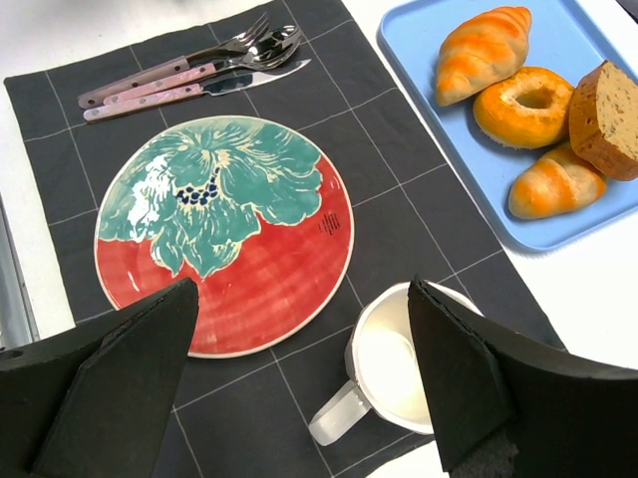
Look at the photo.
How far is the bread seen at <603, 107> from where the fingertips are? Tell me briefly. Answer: Measured at the fingertips, my distance to the bread seen at <603, 107> is 331mm.
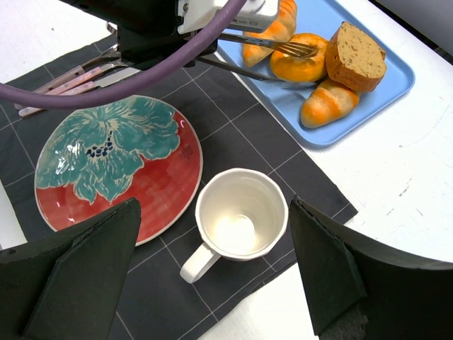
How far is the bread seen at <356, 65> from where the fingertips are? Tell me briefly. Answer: Measured at the fingertips, my distance to the bread seen at <356, 65> is 319mm.
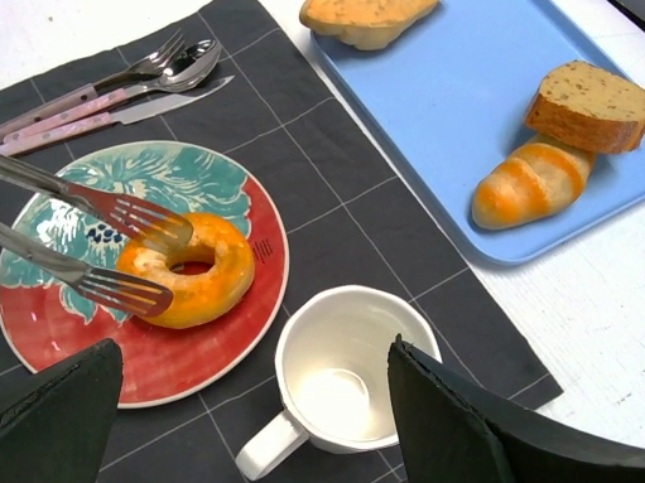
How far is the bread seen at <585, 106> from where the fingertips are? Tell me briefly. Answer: Measured at the fingertips, my distance to the bread seen at <585, 106> is 359mm.
